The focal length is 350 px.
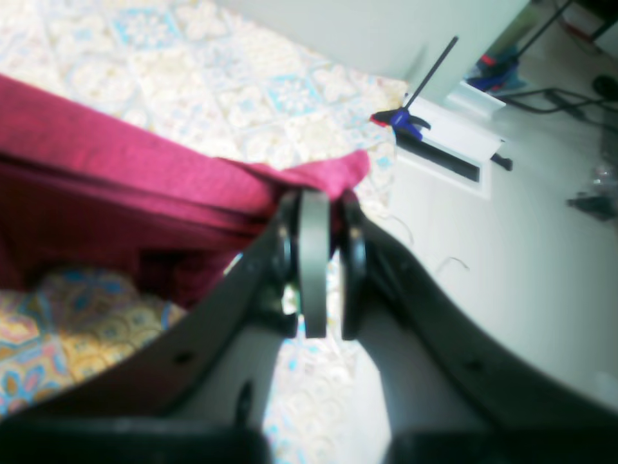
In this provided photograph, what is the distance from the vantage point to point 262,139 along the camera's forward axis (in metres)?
0.553

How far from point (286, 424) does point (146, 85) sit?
1.640 feet

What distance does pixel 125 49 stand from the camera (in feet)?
1.773

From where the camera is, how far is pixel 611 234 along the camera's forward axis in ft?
2.427

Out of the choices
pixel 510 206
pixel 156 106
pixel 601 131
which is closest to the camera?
pixel 156 106

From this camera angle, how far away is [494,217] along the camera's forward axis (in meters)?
0.644

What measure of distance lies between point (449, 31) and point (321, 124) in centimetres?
25.5

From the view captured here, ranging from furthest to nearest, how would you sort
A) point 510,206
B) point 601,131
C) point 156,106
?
point 601,131 → point 510,206 → point 156,106

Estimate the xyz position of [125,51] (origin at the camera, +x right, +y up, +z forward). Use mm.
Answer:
(-273, 270, 540)

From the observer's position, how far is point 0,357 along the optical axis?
357mm

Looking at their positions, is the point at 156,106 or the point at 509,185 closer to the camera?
the point at 156,106

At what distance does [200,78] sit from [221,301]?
22.44 inches

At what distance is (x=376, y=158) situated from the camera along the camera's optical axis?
607 millimetres

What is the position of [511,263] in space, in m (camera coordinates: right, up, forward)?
(0.363, -0.056, 0.613)

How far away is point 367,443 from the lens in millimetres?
428

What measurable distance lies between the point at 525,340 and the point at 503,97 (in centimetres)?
55.7

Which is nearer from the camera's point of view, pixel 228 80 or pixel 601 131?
pixel 228 80

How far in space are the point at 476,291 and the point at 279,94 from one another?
1.521 feet

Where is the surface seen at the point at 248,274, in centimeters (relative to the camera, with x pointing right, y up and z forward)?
(-1.4, -1.0, 8.2)

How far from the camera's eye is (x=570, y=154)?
802 mm

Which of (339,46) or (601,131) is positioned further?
(601,131)

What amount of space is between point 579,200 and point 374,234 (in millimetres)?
876

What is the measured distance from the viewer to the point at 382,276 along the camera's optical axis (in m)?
0.084
